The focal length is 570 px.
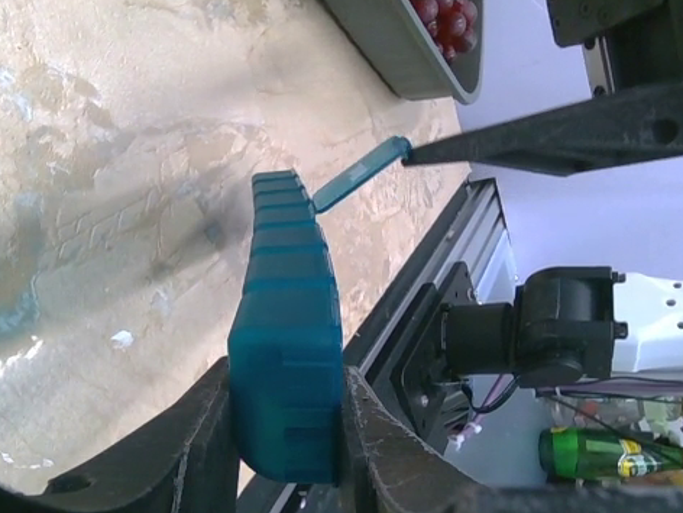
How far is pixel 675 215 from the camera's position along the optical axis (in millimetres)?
671

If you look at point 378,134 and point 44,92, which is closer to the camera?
point 44,92

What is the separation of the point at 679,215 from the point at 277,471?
2.272 feet

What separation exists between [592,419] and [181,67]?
73.8 centimetres

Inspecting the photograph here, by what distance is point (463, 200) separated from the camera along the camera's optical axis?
0.659 m

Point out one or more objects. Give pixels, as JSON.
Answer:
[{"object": "strip", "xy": [362, 174]}]

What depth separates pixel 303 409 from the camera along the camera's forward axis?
0.112 m

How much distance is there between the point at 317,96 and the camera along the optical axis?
39.7cm

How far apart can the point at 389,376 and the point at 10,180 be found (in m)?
0.307

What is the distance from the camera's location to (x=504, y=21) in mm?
649

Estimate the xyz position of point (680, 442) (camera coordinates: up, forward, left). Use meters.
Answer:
(-0.241, 0.731, -0.440)

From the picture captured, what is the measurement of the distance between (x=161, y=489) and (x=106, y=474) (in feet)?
0.038

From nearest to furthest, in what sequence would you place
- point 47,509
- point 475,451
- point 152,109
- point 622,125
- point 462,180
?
point 47,509 < point 622,125 < point 152,109 < point 475,451 < point 462,180

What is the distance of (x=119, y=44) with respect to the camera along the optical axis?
9.94 inches

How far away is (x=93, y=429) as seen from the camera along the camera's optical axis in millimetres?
218

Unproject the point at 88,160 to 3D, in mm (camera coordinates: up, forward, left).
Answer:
(40, 231, 105)

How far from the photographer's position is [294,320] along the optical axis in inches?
4.54

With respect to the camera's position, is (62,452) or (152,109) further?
(152,109)
